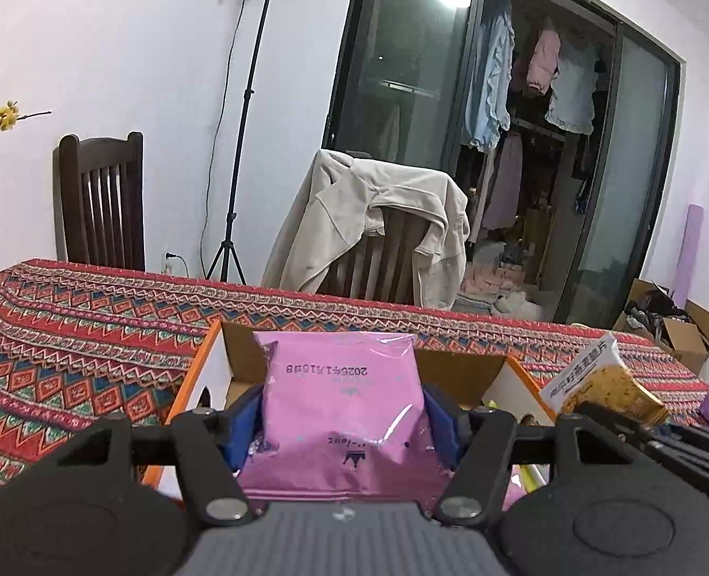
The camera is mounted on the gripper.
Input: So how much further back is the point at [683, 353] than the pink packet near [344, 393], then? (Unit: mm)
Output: about 1644 mm
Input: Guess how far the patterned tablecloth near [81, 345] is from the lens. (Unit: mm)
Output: about 396 mm
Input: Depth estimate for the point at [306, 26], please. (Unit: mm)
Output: about 1562 mm
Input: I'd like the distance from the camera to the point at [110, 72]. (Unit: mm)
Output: about 734 mm
